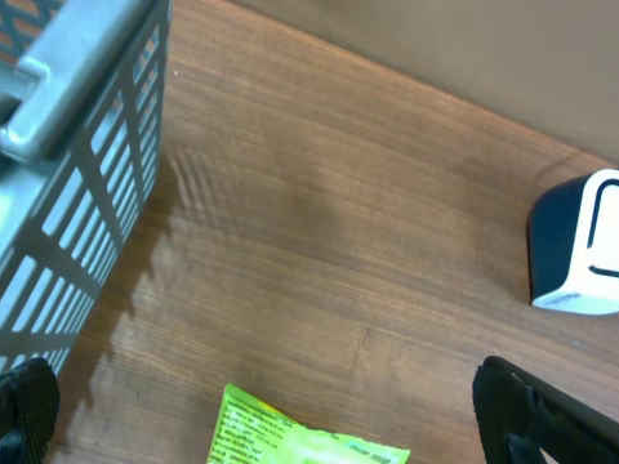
From the camera's view, to which side is the gripper displaced from the white barcode scanner, left or right?
Answer:
left
In the camera image, with column numbers increasing rightward, does the white barcode scanner have a larger or smaller column number than the gripper?
Answer:
larger
